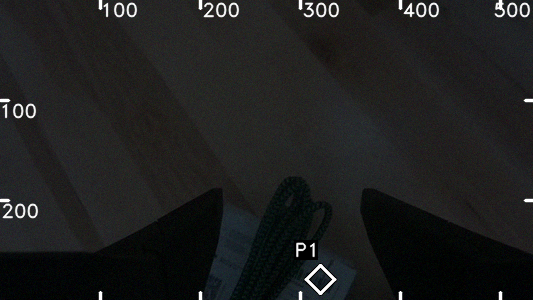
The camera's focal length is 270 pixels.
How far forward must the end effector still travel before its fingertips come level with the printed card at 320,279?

0.007 m.

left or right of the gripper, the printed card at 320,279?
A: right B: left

A

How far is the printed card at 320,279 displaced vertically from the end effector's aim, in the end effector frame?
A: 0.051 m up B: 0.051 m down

B

